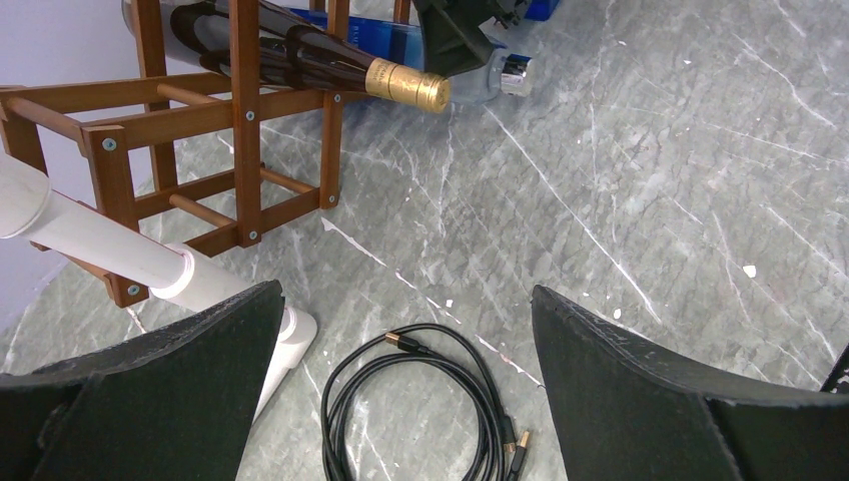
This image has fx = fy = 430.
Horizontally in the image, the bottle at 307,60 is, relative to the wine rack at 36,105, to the right.
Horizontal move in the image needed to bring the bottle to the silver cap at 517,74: right.
